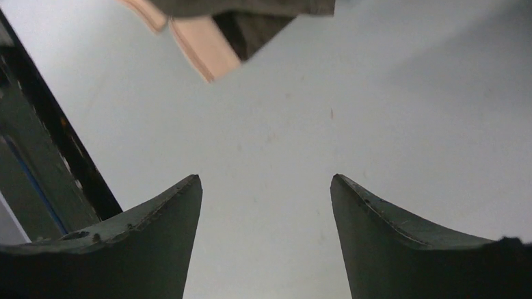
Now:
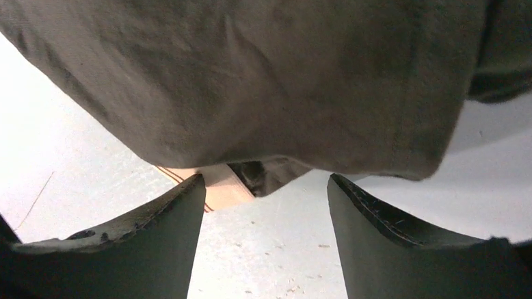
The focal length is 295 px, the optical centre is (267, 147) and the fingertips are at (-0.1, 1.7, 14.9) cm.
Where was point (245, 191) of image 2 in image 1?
[232, 54]
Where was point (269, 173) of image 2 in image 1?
[246, 38]
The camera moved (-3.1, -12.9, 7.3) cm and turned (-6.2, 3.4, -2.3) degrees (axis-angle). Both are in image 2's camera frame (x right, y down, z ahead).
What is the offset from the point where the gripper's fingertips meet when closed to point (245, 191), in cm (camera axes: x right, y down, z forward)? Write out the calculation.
Same point in image 1: (232, 54)
Lens distortion: small
Without the rotation = (232, 54) rotated by (6.2, -3.4, 2.3) degrees = (217, 15)
Parallax in y = 15 − 191 = -176 px
Pixels from centre = 15 − 147 = -132 px
Depth = (focal length × move down − pixels from centre × move ahead) / parallax = (295 × (-12.9) − (-132) × 7.3) / (-176) = (-3805.5 − (-963.6)) / (-176) = -2841.9 / (-176) = 16.1 cm
Right of the camera = (x − centre x) × depth / focal length = (245 − 267) × 16.1 / 295 = -1.2 cm
Down from the camera = (y − centre y) × depth / focal length = (191 − 147) × 16.1 / 295 = 2.4 cm
Offset = (right, down, depth) − fingertips = (-1.2, 2.4, 16.1) − (-0.1, 1.7, 14.9) = (-1.1, 0.7, 1.2) cm
Is that point where the fingertips would close? maybe
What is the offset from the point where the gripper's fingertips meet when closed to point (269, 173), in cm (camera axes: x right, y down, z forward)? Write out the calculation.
Same point in image 1: (246, 38)
Lens distortion: small
Without the rotation = (246, 38) rotated by (6.2, -3.4, 2.3) degrees = (232, -2)
Parallax in y = -2 − 173 = -175 px
Pixels from centre = -2 − 147 = -149 px
Depth = (focal length × move down − pixels from centre × move ahead) / parallax = (295 × (-12.9) − (-149) × 7.3) / (-175) = (-3805.5 − (-1087.7)) / (-175) = -2717.8 / (-175) = 15.5 cm
Right of the camera = (x − centre x) × depth / focal length = (269 − 267) × 15.5 / 295 = 0.1 cm
Down from the camera = (y − centre y) × depth / focal length = (173 − 147) × 15.5 / 295 = 1.4 cm
Offset = (right, down, depth) − fingertips = (0.1, 1.4, 15.5) − (-0.1, 1.7, 14.9) = (0.2, -0.3, 0.6) cm
Is that point where the fingertips would close? maybe
